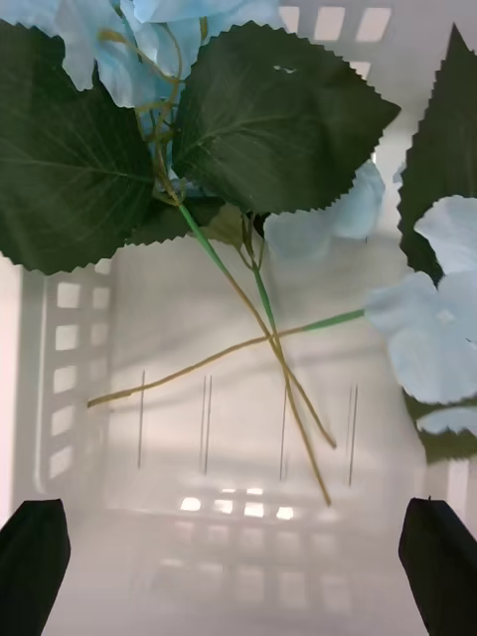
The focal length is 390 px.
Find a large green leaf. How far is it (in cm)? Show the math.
Position in the image: (250, 115)
Opposite edges: (189, 77), (356, 168)
Size in pixels = sqrt((356 - 189)^2 + (168 - 77)^2) = 190 px
Actual size: about 8.6 cm
Distance from the camera = focal length * actual size / size in pixels = 390 * 8.6 / 190 = 17.7 cm
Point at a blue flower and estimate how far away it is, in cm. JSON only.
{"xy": [358, 213], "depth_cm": 21.0}
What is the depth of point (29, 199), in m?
0.157
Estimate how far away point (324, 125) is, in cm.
16.5
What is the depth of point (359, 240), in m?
0.288
